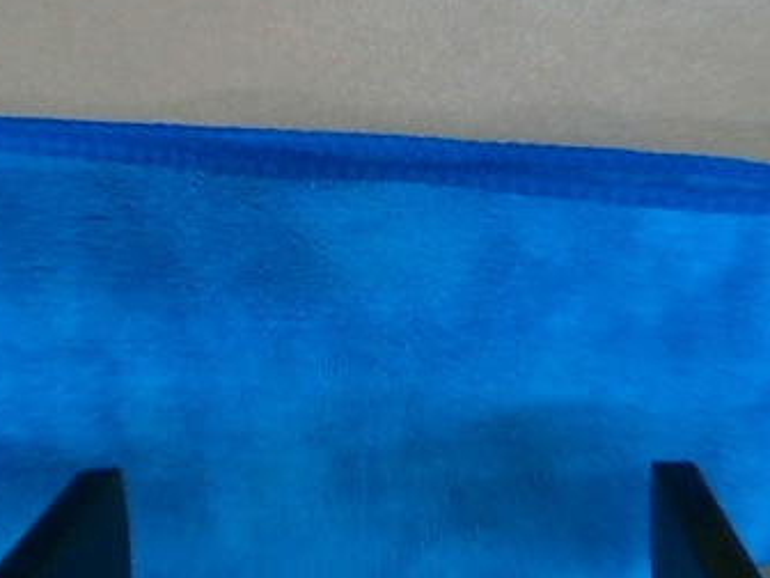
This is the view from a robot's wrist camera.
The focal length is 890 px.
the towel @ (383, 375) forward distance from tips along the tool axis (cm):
2.4
